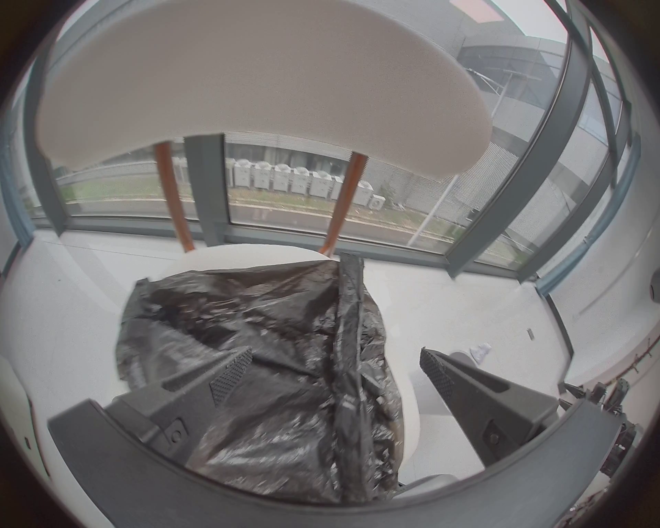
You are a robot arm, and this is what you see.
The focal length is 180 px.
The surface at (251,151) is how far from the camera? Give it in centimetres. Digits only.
52
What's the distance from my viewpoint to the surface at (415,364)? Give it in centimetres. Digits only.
65
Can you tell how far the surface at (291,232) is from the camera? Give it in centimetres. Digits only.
83
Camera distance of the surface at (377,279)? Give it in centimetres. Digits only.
89
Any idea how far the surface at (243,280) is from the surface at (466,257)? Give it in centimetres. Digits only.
112
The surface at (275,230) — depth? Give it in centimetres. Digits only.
81
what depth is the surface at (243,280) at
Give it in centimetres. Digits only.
22
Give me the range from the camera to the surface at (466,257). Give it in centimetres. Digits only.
88
